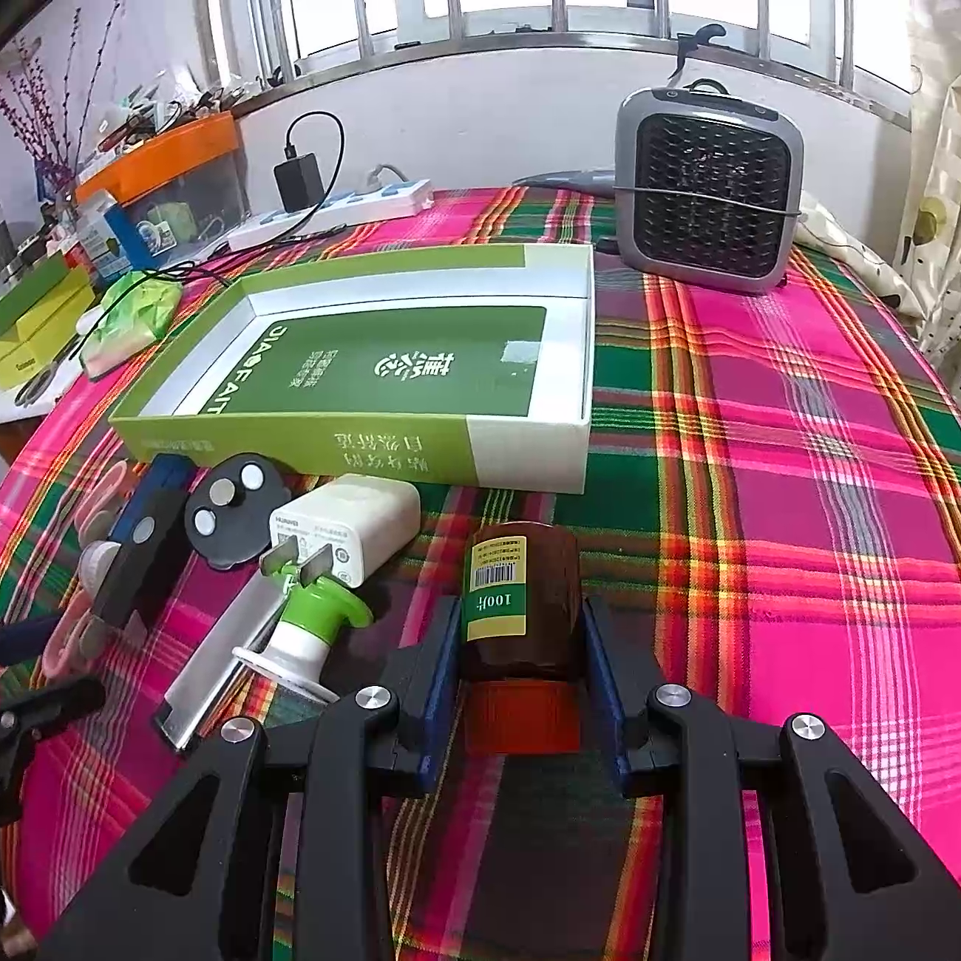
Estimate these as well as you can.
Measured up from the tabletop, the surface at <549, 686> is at 2.5 centimeters.
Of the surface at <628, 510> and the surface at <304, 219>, the surface at <628, 510> is lower.
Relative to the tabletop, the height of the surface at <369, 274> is 2.3 centimeters.
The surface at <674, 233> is 3.7 centimeters above the tabletop.
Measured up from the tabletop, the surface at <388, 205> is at 1.6 centimeters.
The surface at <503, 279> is 1.5 centimeters above the tabletop.
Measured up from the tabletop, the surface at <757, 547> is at 0.0 centimeters.
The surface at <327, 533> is 3.4 centimeters above the tabletop.
